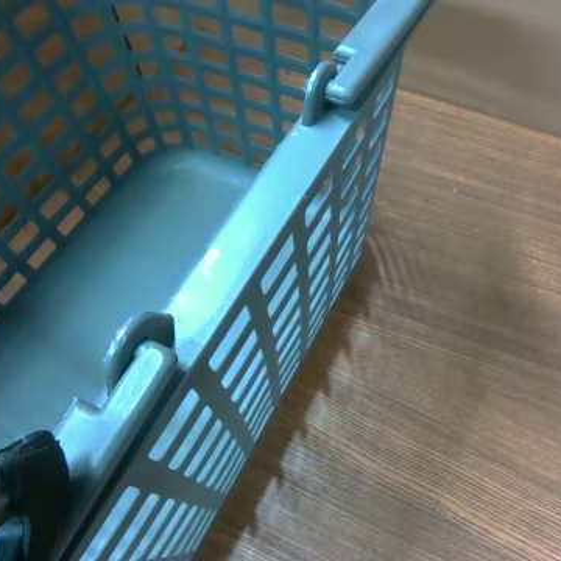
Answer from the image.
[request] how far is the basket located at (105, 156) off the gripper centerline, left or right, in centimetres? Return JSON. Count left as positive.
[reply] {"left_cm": 19.5}
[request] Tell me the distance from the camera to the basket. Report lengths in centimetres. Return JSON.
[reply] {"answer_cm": 43.7}
